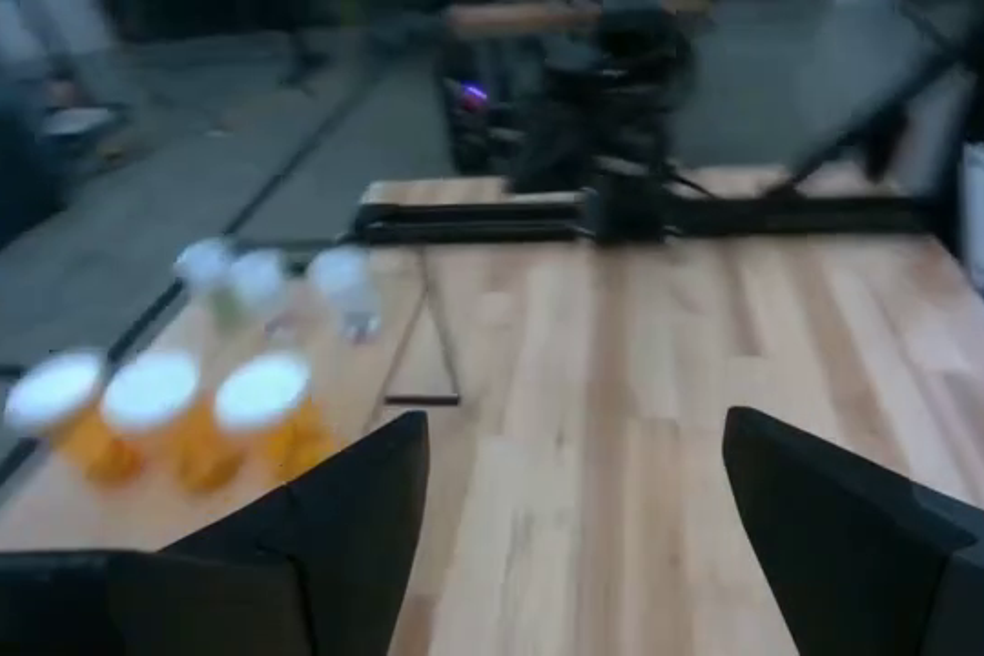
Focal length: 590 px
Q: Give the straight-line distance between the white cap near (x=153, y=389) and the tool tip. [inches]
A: The gap between the jaw tips and the white cap near (x=153, y=389) is about 11.3 inches.
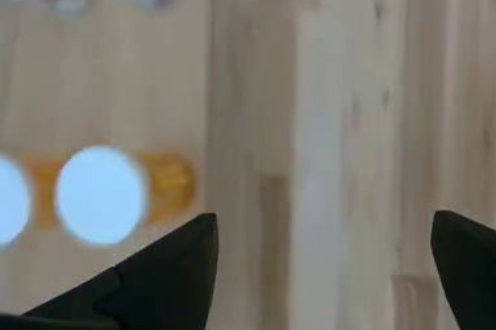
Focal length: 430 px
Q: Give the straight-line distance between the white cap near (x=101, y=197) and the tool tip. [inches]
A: The gap between the jaw tips and the white cap near (x=101, y=197) is about 4.8 inches.
